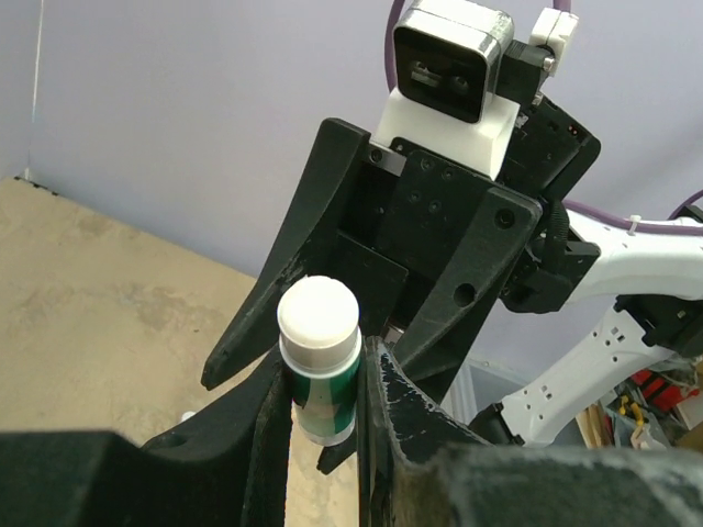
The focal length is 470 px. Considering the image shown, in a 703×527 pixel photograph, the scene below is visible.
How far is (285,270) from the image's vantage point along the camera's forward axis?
197 millimetres

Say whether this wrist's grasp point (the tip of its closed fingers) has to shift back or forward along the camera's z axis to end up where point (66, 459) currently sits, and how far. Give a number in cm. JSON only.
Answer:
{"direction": "back", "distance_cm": 11.5}

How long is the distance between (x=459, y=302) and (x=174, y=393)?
494 millimetres

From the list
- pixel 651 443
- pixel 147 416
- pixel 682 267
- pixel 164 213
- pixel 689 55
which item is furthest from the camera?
pixel 651 443

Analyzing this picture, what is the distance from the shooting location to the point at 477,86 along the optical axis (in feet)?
0.60

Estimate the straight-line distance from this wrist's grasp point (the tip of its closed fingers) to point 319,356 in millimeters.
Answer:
46

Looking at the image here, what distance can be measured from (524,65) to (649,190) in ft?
2.14

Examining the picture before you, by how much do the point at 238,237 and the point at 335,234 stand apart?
62.9 cm

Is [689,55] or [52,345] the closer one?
[52,345]

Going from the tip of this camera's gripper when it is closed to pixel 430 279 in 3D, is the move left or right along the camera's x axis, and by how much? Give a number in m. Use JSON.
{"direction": "right", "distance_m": 0.041}

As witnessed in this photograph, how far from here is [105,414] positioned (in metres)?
0.52

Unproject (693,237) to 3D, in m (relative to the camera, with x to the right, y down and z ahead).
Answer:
(0.287, -0.022, 0.388)

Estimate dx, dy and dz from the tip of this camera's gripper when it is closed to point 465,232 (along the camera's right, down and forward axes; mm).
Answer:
(54, -39, 53)

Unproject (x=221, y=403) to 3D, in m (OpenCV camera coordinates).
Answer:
(-0.025, 0.027, 0.092)

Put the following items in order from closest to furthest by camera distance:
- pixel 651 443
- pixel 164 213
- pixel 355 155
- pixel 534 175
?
1. pixel 355 155
2. pixel 534 175
3. pixel 164 213
4. pixel 651 443

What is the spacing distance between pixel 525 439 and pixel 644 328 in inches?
7.75

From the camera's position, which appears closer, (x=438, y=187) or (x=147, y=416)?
(x=438, y=187)

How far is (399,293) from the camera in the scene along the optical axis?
0.719 feet

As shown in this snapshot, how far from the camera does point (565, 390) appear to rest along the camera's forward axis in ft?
1.74

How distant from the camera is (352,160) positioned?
0.20m

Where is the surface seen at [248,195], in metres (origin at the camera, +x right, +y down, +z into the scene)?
(-0.168, -0.110, 0.773)

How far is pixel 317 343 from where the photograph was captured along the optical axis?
0.10 meters

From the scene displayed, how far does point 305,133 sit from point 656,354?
0.53 meters

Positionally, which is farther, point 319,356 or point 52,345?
point 52,345

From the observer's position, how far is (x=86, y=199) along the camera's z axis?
31.69 inches

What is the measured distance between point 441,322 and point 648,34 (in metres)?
0.62

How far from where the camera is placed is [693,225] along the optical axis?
39.3cm
